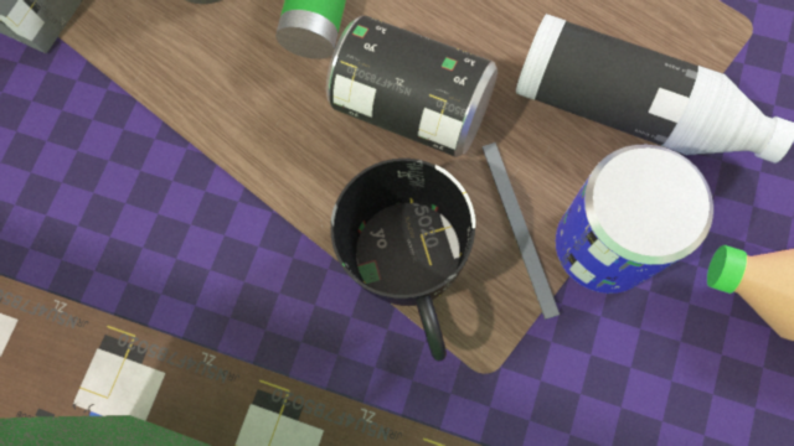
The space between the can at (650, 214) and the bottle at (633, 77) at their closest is 42 mm.
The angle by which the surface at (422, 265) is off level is 0 degrees.
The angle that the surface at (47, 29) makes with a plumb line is 0 degrees.
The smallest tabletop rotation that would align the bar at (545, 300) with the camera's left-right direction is 73 degrees.
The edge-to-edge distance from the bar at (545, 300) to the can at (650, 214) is 14 mm.
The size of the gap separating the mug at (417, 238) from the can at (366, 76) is 31 mm.
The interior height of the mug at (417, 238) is 75 mm.
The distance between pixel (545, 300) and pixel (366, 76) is 205 mm.
